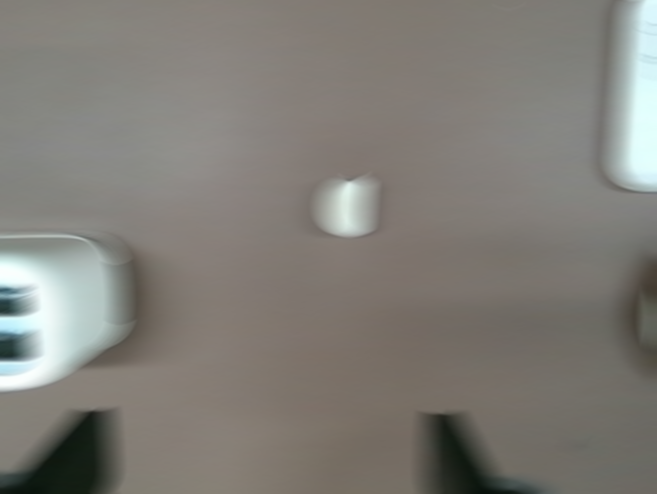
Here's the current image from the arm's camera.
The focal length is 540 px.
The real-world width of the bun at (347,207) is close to five centimetres.
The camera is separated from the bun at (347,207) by sixty centimetres.
